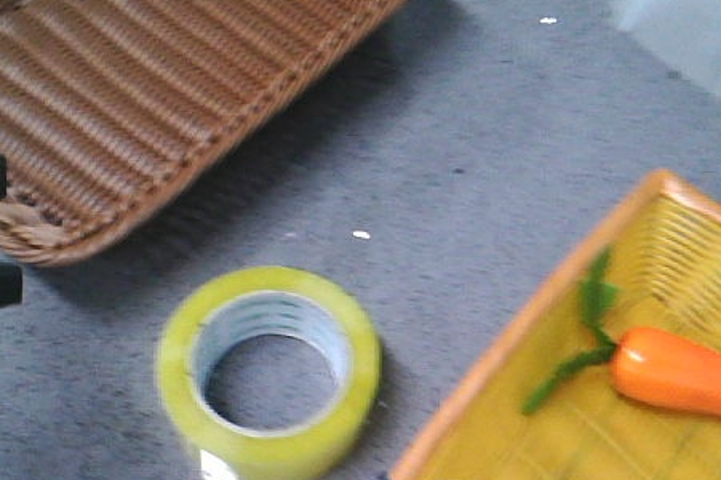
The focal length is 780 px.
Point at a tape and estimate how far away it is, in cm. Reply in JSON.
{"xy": [242, 306], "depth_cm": 41.4}
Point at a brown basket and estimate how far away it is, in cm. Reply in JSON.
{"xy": [114, 79], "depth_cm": 49.9}
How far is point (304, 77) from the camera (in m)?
0.449
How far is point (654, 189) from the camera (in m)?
0.449
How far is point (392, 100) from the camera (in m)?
0.541
